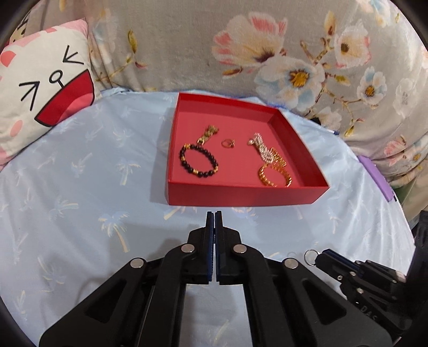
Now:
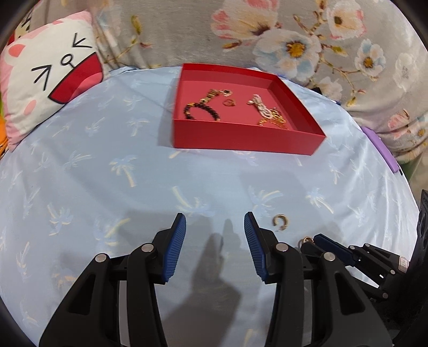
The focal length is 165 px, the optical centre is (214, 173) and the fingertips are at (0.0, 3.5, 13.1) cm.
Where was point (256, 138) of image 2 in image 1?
[258, 197]
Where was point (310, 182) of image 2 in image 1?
[310, 237]
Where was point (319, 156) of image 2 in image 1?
[319, 203]
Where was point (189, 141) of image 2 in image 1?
[185, 200]
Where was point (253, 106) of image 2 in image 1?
[254, 147]
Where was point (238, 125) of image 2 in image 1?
[238, 187]
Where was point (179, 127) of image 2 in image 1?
[176, 188]
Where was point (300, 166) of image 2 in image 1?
[300, 219]
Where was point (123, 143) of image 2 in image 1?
[113, 194]
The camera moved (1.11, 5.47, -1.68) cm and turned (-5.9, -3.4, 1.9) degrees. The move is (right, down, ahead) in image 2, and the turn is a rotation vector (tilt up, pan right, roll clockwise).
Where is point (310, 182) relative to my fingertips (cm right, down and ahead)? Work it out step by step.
In image 1: (310, 237)
Lens distortion: too large to triangulate
Depth ≈ 21.6 cm
Right of the camera ≈ 14.5 cm
Down from the camera ≈ 1.4 cm
From the fingertips = (right, down, depth) - fingertips = (14.5, 1.4, 21.6) - (0.0, 3.5, 13.1) = (14.5, -2.1, 8.5) cm
If I closed now, would that point be between the fingertips? no
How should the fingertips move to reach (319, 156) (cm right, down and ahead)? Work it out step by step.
In image 1: (319, 203)
Lens distortion: too large to triangulate
Depth ≈ 26.3 cm
Right of the camera ≈ 19.9 cm
Down from the camera ≈ -3.2 cm
From the fingertips = (right, down, depth) - fingertips = (19.9, -3.2, 26.3) - (0.0, 3.5, 13.1) = (19.9, -6.7, 13.2) cm
If I closed now, would that point be between the fingertips? no
